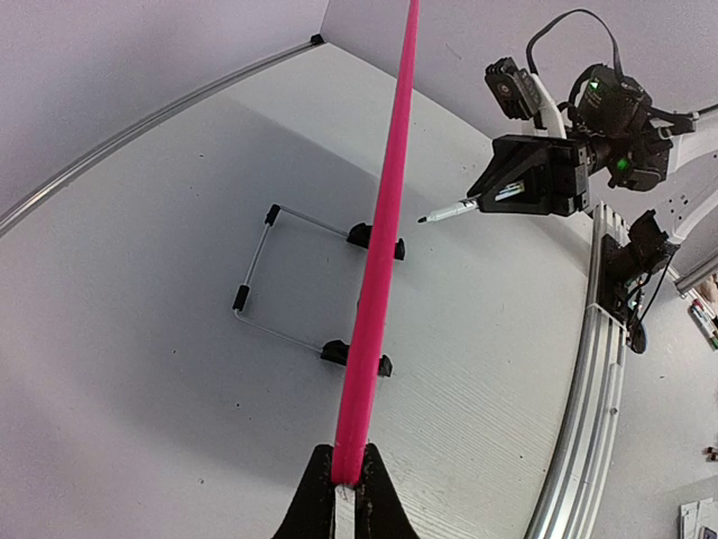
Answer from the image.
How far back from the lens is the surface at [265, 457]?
32 cm
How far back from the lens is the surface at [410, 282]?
47 cm
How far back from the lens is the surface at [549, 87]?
63 cm
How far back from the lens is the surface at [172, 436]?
30 cm
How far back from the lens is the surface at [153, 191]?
44 cm
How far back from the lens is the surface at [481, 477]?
36 cm
